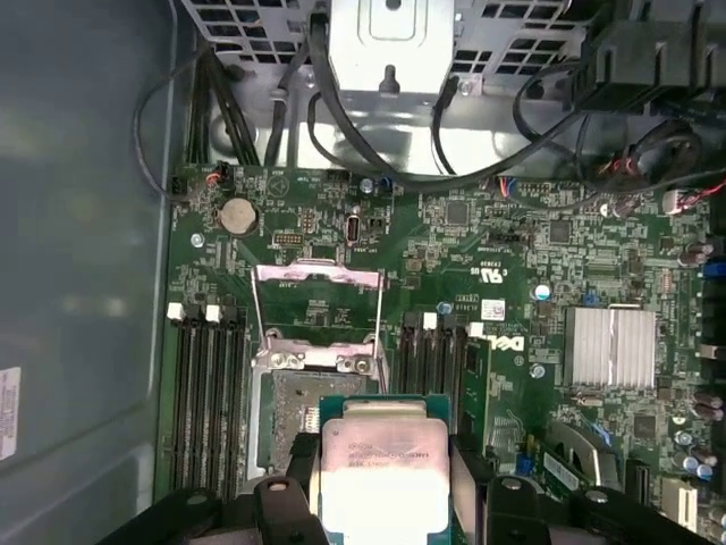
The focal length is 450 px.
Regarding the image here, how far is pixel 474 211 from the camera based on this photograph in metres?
0.254

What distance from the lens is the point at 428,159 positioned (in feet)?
0.880

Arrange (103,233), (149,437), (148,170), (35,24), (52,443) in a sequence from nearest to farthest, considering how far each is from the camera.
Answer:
(35,24), (52,443), (103,233), (148,170), (149,437)

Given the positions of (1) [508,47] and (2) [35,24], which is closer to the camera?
(2) [35,24]

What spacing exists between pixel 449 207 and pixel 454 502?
158mm

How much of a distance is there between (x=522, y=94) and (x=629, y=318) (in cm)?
13.5

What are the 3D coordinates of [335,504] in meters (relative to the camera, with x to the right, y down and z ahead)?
(-0.009, 0.077, 0.152)

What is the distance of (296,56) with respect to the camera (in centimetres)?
24.9

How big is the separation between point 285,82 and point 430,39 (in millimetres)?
121

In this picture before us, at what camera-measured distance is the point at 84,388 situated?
0.618 feet

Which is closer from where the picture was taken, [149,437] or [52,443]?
[52,443]

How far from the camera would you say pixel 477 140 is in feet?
0.880

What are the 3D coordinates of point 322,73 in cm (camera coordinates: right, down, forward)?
(-1.6, -8.5, 18.6)

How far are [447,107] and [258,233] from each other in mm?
131

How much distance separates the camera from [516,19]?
0.209m

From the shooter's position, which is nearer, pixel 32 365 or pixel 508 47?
pixel 32 365

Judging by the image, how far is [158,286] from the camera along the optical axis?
0.249 m

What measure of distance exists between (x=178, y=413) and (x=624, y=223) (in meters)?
0.272

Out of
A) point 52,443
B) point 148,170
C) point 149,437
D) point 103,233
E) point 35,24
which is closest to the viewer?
point 35,24

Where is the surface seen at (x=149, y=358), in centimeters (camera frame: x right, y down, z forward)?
(-11.5, 4.4, 24.4)

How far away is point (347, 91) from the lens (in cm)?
17.6

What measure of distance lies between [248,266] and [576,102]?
18.4 centimetres

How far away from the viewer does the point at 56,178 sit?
159mm
